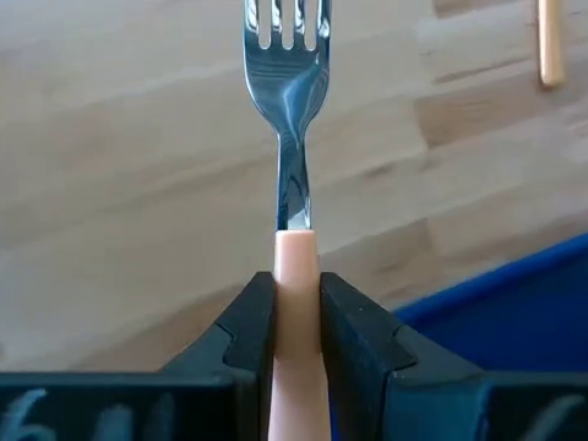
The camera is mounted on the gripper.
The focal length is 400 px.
Input: what is distance of the fork @ (288, 74) to the camera
No need to be exact. Write numbers in words.
Output: One hundred nine millimetres
Input: what is distance of point (173, 75) to the camera
No need to be exact. Write numbers in words.
Output: Two hundred fifty-two millimetres
Input: what is distance of point (331, 311) to the camera
No need to be exact. Write numbers in words.
Output: Eighty-eight millimetres
Input: what is distance of point (457, 206) to the camera
No need to be exact. Write numbers in words.
Output: Two hundred ninety-six millimetres
Input: what is distance of point (479, 154) to the camera
No need to be exact. Write numbers in words.
Output: Three hundred four millimetres
Input: what is distance of point (338, 221) to the camera
No need to be exact. Write numbers in words.
Output: Two hundred seventy-one millimetres
Input: Check: point (422, 53) nearer than 700 millimetres to camera?
Output: Yep
Input: how far away is point (380, 412) from the camera in this shot
No need to be exact. Write numbers in words.
Output: Sixty-four millimetres
